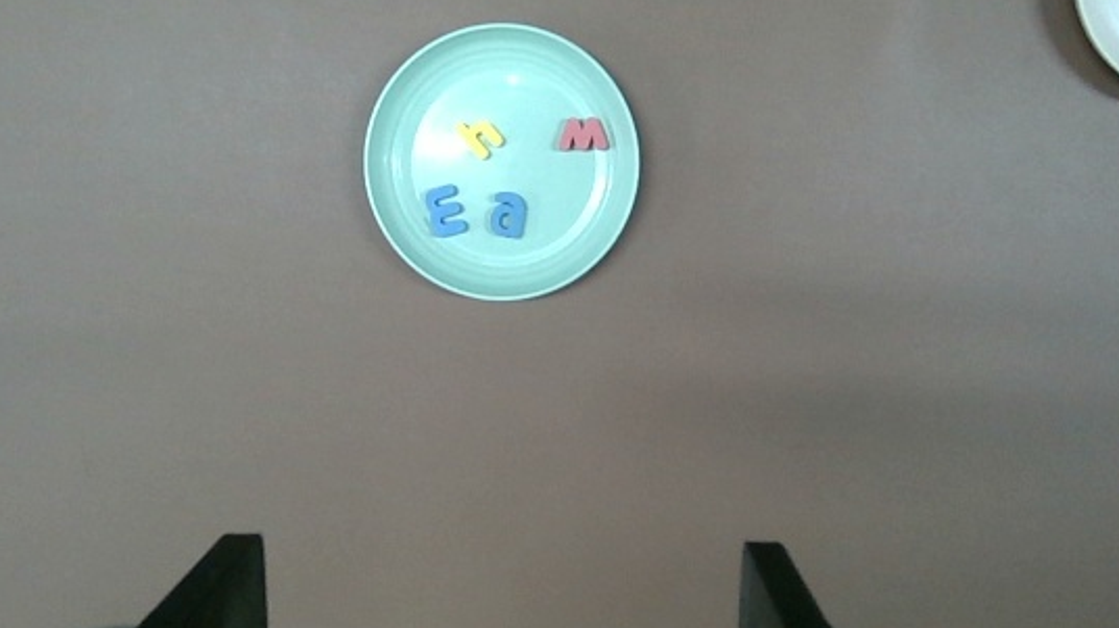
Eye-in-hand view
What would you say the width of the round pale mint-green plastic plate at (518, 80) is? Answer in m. It's about 0.200 meters across.
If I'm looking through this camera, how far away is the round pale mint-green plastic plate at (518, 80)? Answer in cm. 60.0 centimeters.
